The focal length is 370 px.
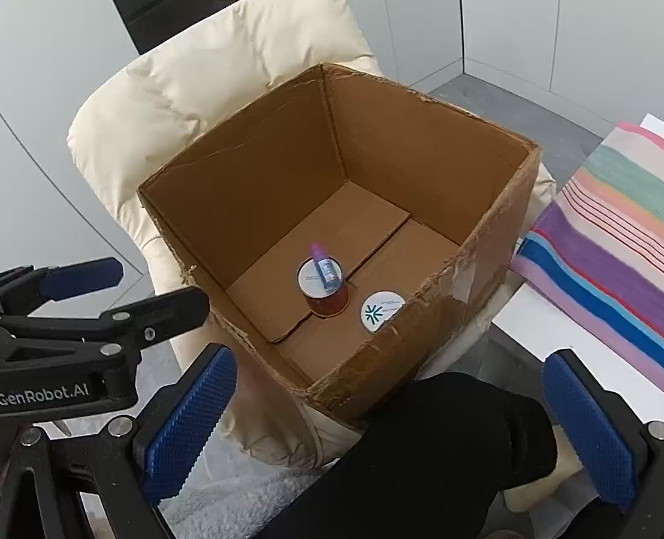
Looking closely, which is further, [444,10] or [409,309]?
[444,10]

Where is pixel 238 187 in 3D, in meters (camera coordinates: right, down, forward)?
(-0.121, -0.102, 0.453)

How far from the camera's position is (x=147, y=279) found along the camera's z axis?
1129 mm

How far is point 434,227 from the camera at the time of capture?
0.492 meters

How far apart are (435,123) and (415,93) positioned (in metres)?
0.037

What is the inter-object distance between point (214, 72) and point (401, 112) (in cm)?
32.6

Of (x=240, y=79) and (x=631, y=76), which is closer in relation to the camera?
(x=240, y=79)

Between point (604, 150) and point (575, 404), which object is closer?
point (575, 404)

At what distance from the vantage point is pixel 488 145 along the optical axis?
0.313m

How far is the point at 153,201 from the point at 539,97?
1368 millimetres

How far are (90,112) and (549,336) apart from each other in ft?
2.243

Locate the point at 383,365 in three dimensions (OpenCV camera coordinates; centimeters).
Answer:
(3.5, 6.7, 25.1)

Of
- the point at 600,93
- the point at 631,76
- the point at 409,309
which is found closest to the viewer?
the point at 409,309

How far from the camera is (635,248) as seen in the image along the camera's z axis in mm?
353

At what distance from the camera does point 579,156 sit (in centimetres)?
98.9

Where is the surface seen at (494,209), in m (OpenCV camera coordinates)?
(0.113, -0.042, 0.240)

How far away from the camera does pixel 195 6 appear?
0.698m

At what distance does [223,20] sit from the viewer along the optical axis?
0.480 meters

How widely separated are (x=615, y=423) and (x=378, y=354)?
0.566 ft

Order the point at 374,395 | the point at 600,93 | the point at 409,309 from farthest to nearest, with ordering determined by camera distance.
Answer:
the point at 600,93 → the point at 374,395 → the point at 409,309

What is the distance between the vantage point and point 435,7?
106.8cm

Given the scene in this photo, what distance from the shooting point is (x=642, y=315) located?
1.023 feet

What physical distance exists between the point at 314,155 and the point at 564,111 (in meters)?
1.120
